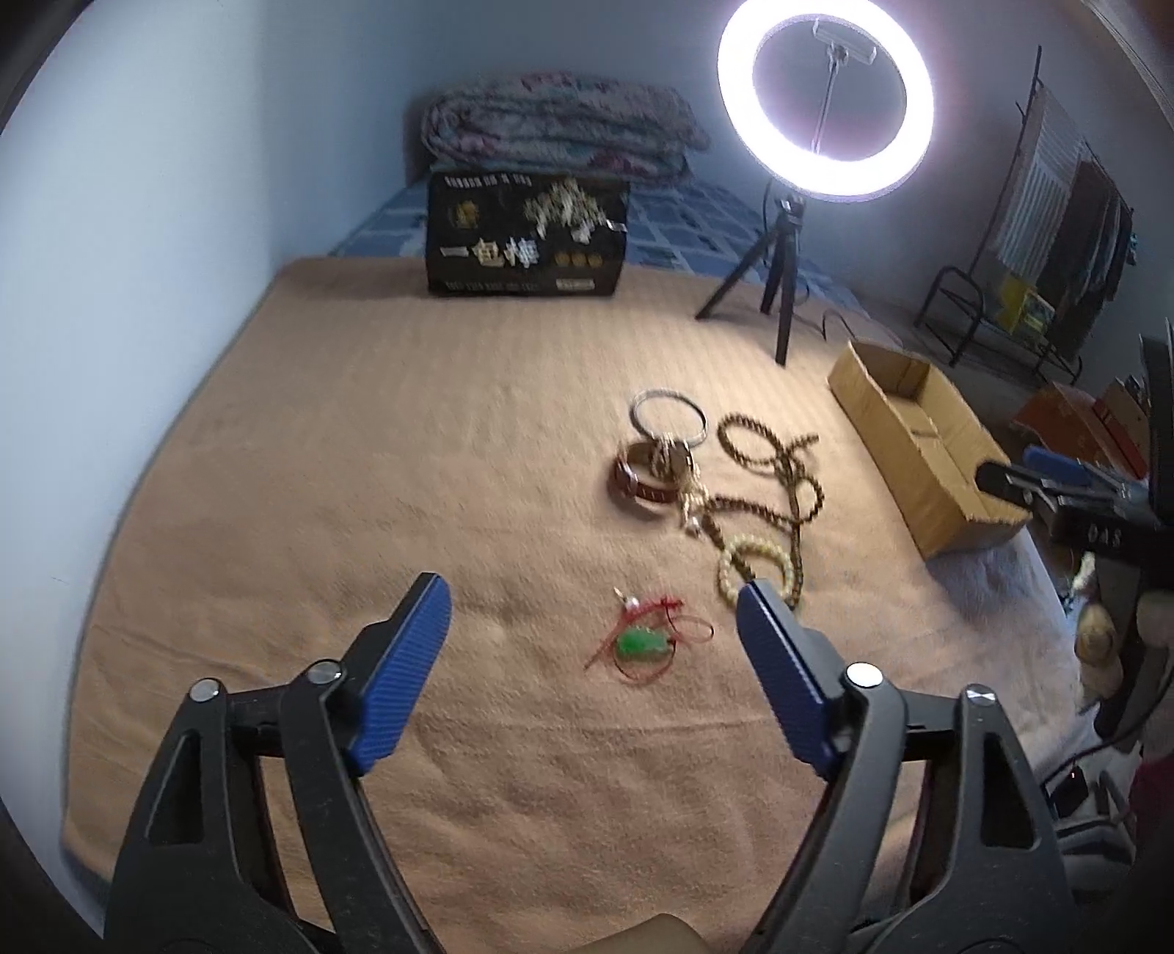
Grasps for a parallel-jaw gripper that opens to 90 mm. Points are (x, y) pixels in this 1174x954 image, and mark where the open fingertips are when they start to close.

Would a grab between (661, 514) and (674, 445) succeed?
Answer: Yes

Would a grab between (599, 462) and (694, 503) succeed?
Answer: Yes

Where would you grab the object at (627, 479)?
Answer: [[603, 454], [702, 491]]

